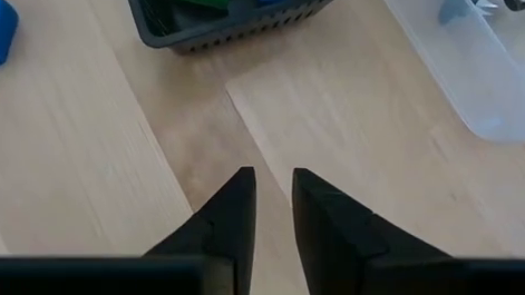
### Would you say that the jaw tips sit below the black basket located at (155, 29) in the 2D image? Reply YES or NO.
YES

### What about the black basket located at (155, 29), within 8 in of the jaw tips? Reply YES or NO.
YES

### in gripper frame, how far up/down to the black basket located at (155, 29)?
1.5 in up

